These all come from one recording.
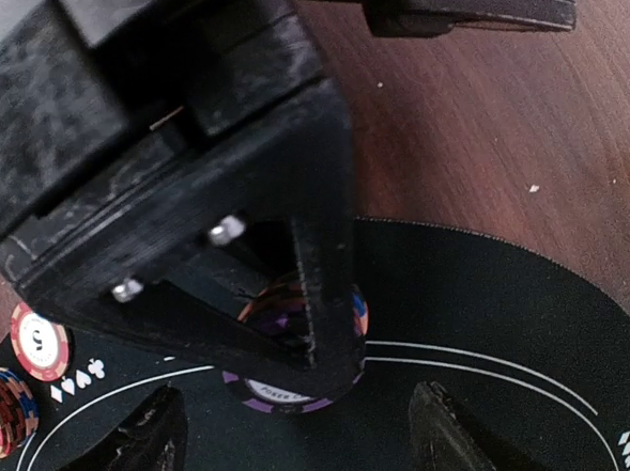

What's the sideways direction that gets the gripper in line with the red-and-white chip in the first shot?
left
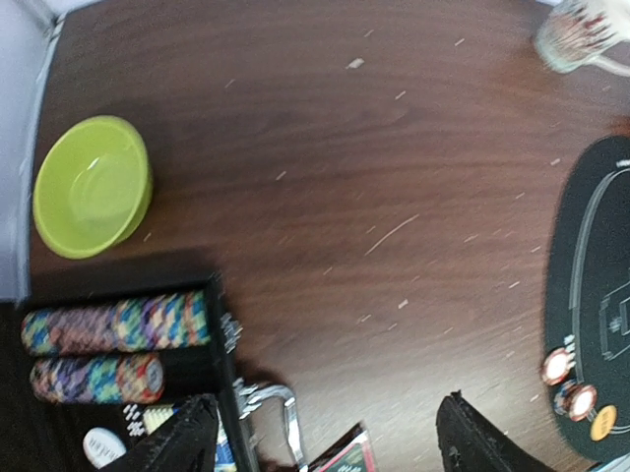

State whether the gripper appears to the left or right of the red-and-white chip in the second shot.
left
